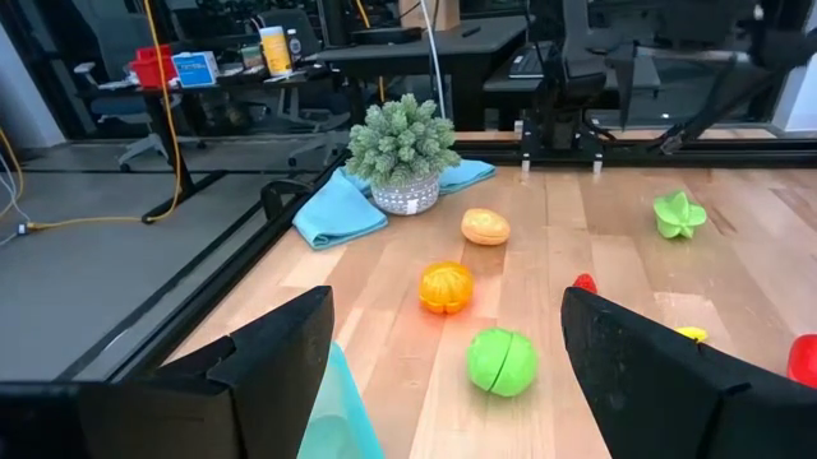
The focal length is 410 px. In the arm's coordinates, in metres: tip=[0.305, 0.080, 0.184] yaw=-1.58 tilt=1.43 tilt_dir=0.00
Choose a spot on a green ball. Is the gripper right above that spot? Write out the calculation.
Green ball: at (503, 361)
Spot straight below the gripper: below the image
Offset right in the image ≈ 0.041 m
Offset up in the image ≈ 0.124 m
Image right, in the arm's axes = (cos(yaw), sin(yaw)) = (cos(-1.58), sin(-1.58)) = (-0.009, -1.000)
Image up, in the arm's axes = (-sin(yaw), cos(yaw)) = (1.000, -0.009)
Move = offset right × image right + offset up × image up = 0.041 × (-0.009, -1.000) + 0.124 × (1.000, -0.009) = (0.124, -0.042) m
Target = tip + move = (0.305, 0.080) + (0.124, -0.042) = (0.429, 0.038) m
Distance to move = √(0.124² + (-0.042)²) = 0.131 m
Lined up (within 0.02 m)? 0.131 ≥ 0.02, so no
